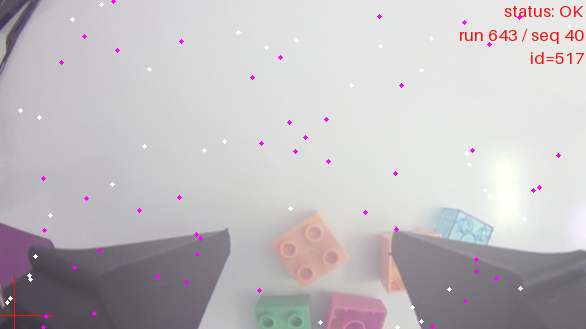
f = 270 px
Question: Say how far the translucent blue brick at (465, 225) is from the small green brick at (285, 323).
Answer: 4.6 inches

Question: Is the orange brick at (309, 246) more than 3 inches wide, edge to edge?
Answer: nope

